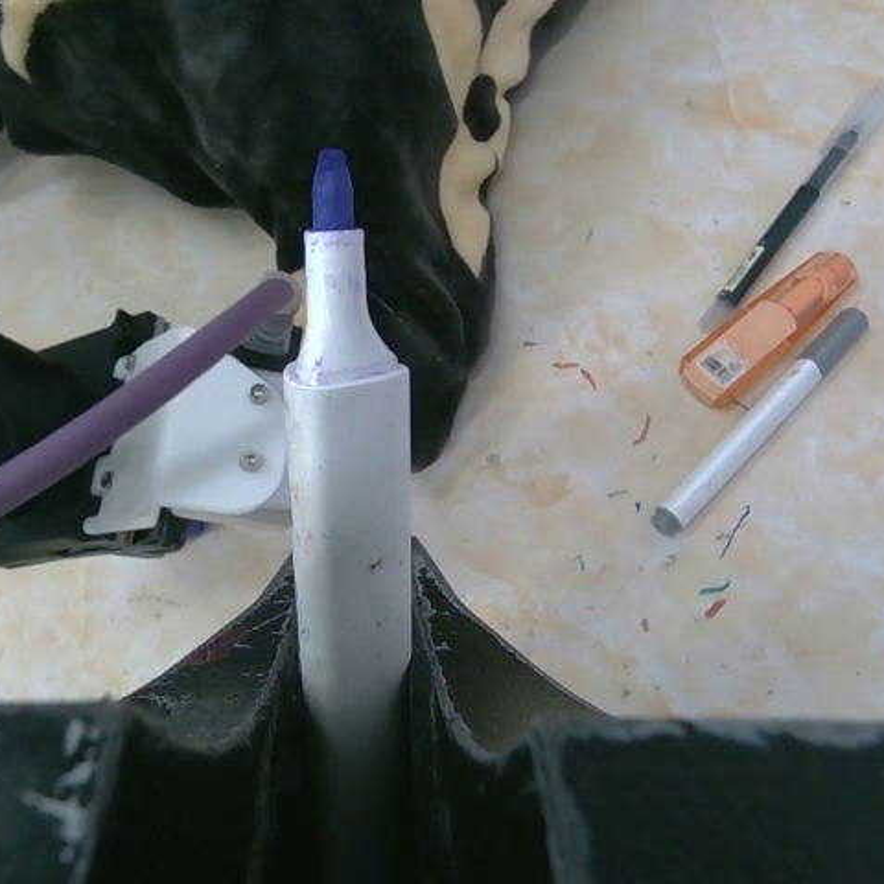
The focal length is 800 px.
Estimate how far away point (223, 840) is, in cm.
5.4
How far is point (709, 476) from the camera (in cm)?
32.2
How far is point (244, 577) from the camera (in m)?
0.367
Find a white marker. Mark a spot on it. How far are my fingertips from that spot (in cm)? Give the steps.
Where the fingertips would meet: pixel (364, 557), depth ≈ 14.9 cm
White marker: pixel (772, 409), depth ≈ 32.3 cm
Forward = object depth − fingertip depth = 32.3 − 14.9 = 17.4 cm
Right of the fingertips ≈ 16.2 cm
Down from the fingertips ≈ -3.6 cm
Distance = √(forward² + right² + down²) = √(17.4² + 16.2² + (-3.6)²) = 24.0 cm
